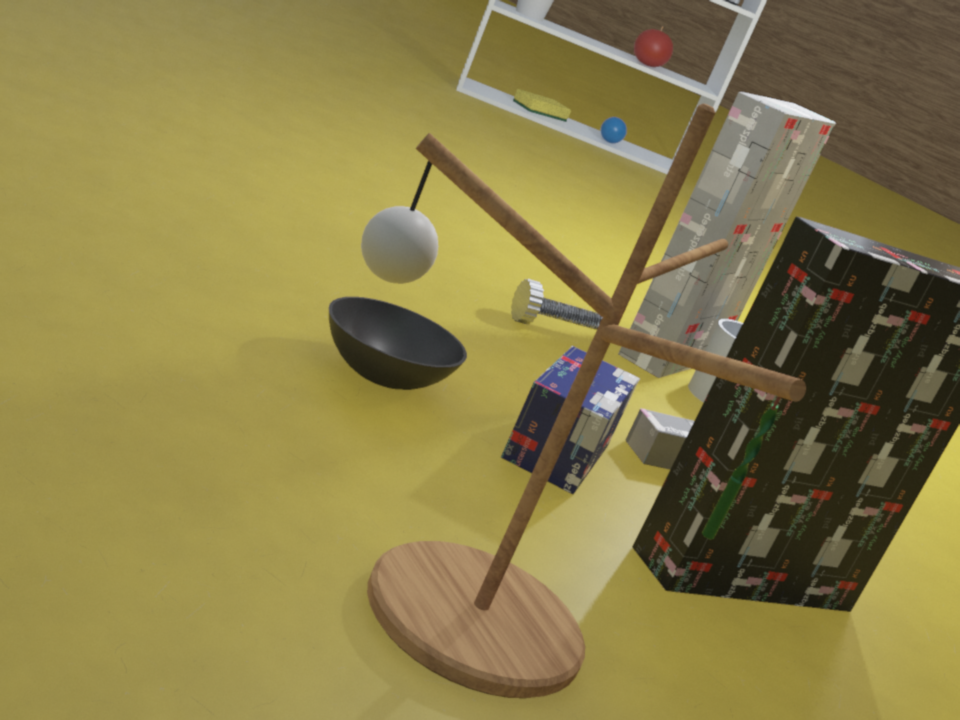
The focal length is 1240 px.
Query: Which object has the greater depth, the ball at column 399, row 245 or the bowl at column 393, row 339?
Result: bowl
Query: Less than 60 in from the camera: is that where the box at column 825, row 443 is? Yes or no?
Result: Yes.
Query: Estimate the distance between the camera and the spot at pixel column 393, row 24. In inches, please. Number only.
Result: 126.2
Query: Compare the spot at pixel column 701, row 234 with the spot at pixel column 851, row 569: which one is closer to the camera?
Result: spot at pixel column 851, row 569
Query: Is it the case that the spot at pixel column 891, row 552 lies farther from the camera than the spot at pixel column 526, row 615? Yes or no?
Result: Yes.
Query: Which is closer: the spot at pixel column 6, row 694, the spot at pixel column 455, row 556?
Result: spot at pixel column 6, row 694
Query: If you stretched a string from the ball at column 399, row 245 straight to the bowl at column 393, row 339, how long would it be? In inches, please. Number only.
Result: 17.8
